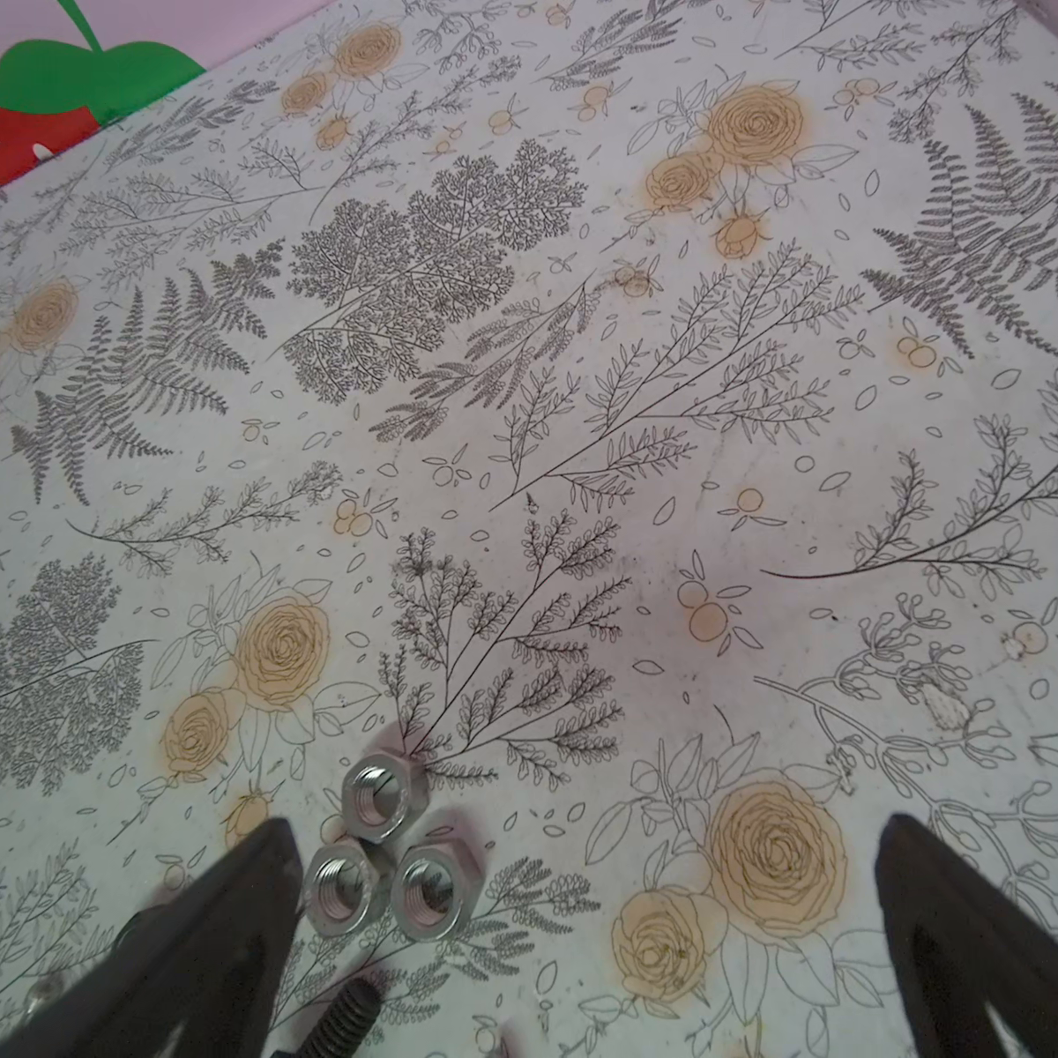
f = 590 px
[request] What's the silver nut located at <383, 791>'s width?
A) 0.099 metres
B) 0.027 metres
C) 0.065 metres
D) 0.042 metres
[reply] B
